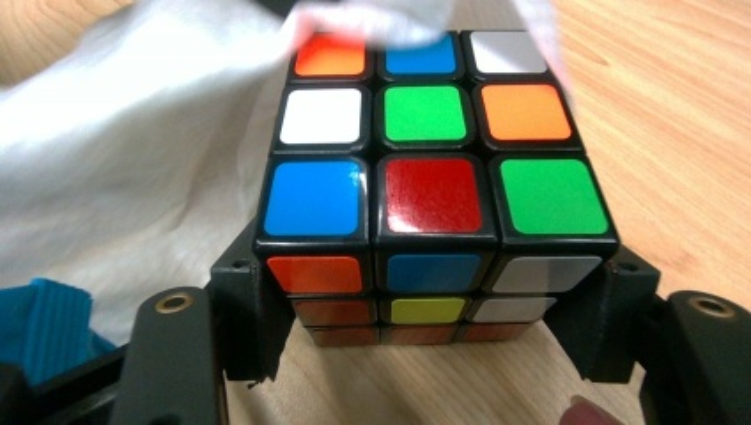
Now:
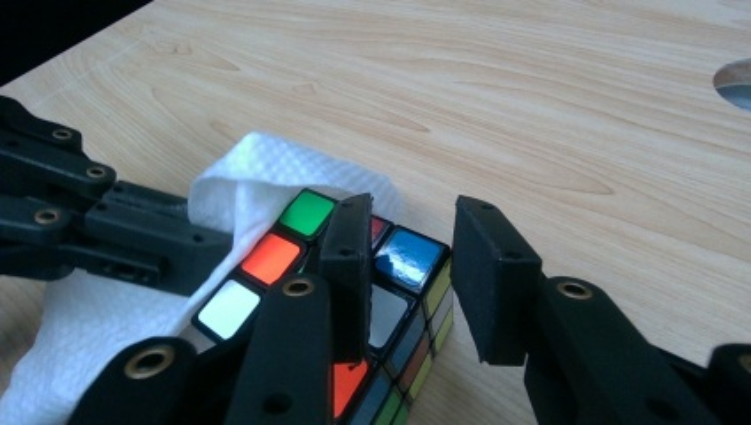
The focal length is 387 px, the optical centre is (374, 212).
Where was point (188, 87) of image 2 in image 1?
out of view
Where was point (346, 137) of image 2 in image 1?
hidden
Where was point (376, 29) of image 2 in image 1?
out of view
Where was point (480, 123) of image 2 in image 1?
[683, 74]
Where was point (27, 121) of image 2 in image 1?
out of view
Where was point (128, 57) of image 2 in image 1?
out of view
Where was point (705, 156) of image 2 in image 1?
out of view
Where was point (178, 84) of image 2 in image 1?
out of view
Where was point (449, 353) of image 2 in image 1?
hidden
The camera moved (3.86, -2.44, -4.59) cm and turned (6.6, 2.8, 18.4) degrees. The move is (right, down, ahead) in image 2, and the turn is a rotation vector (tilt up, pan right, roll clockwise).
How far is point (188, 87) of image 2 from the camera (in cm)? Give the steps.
Same point in image 1: out of view, so can't triangulate
Depth by eye ≈ 30.5 cm
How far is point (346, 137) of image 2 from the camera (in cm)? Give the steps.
Same point in image 1: hidden, so can't triangulate
Depth by eye ≈ 23.2 cm
